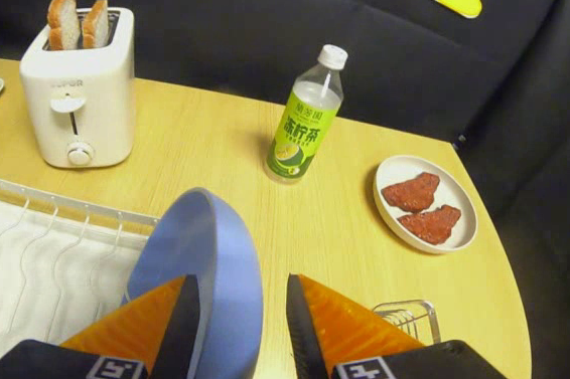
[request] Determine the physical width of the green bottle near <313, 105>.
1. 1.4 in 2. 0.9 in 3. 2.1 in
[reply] 3. 2.1 in
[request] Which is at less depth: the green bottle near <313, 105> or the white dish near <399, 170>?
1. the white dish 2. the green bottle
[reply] 2. the green bottle
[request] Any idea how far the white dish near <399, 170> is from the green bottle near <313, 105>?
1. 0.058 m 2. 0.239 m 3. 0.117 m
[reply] 2. 0.239 m
